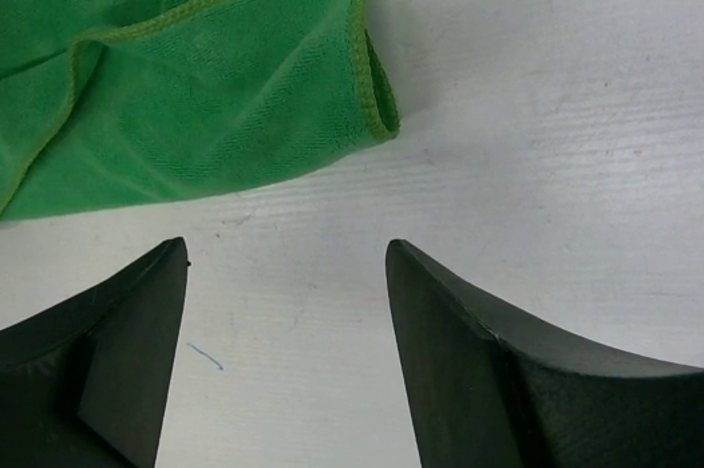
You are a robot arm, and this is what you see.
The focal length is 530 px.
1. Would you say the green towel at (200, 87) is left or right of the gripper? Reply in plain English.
Relative to the gripper, the green towel at (200, 87) is on the left.
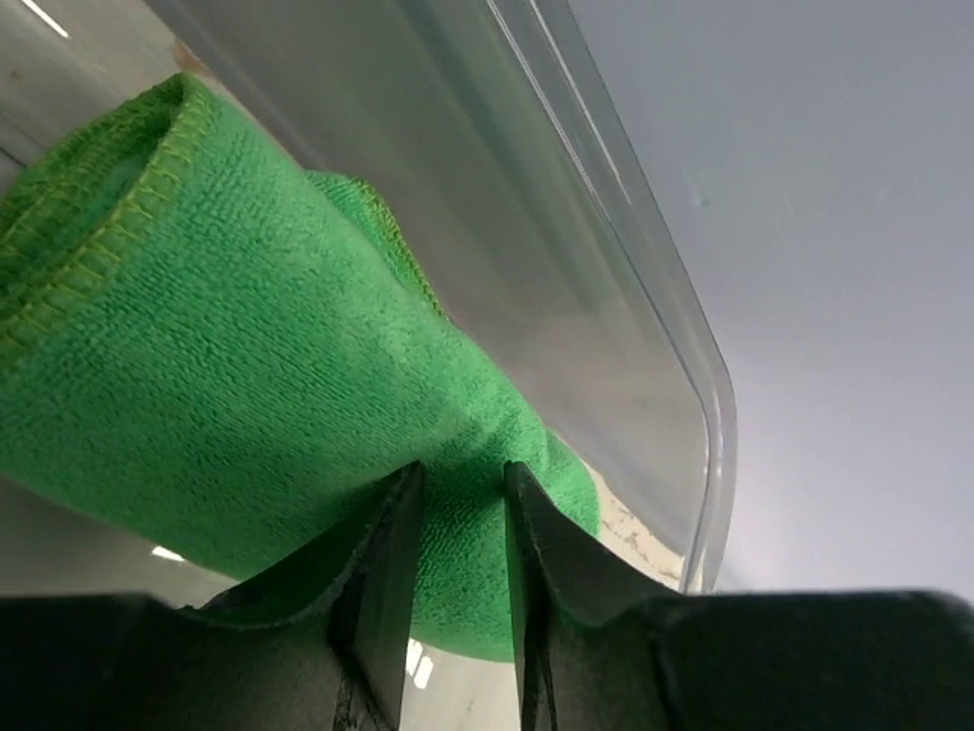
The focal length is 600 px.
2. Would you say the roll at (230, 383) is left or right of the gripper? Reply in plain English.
Relative to the gripper, the roll at (230, 383) is on the left.
